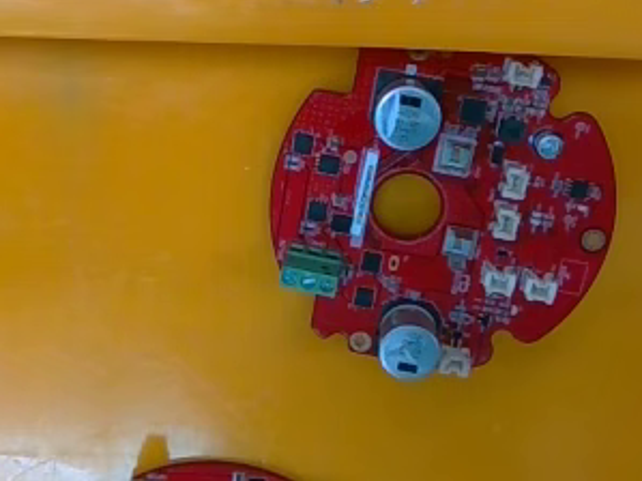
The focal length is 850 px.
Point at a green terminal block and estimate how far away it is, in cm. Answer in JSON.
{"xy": [299, 269], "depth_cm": 22.5}
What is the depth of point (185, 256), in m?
0.240
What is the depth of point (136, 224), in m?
0.237
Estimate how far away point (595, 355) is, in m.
0.252
